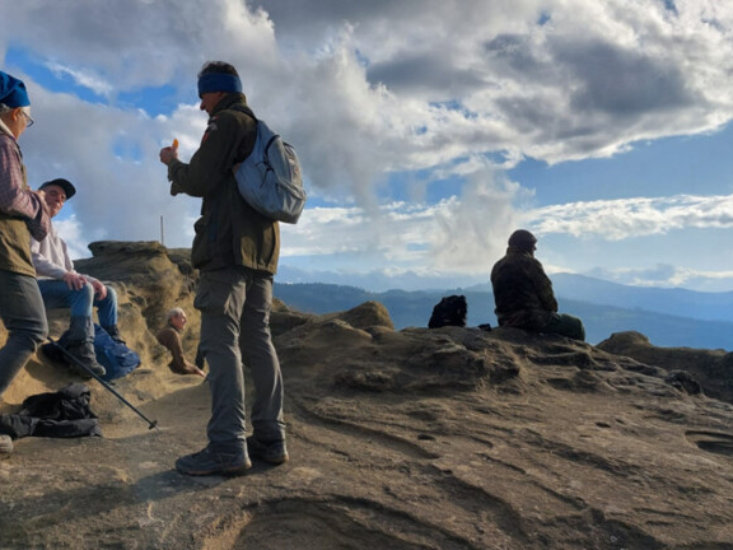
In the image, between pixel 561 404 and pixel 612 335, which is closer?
pixel 561 404

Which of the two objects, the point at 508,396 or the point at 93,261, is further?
the point at 93,261

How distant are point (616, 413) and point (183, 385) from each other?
648 centimetres

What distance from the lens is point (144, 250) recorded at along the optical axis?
46.1 feet

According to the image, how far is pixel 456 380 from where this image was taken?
24.2 feet

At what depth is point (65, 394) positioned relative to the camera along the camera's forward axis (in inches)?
220

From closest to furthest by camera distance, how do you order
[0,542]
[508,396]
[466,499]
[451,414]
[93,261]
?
[0,542]
[466,499]
[451,414]
[508,396]
[93,261]

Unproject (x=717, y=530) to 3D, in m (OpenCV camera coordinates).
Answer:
(2.32, 1.69, 3.81)

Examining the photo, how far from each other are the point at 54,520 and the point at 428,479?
8.18ft

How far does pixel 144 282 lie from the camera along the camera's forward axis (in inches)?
513

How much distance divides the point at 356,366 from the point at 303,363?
0.95 meters

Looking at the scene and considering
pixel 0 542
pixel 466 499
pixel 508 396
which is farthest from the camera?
pixel 508 396

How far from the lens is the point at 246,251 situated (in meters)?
4.05

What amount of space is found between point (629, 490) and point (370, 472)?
1932mm

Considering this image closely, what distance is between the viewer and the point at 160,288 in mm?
13298

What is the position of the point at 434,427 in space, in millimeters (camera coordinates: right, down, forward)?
(688, 1545, 5767)

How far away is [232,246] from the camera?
159 inches

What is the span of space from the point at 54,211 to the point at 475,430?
5612 millimetres

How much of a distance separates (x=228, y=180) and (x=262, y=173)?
276 mm

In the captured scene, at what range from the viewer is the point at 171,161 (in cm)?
440

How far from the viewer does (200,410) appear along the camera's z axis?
22.7 ft

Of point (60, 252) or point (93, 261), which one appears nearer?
point (60, 252)

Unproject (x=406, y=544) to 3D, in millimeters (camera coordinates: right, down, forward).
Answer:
(238, 1612, 3397)
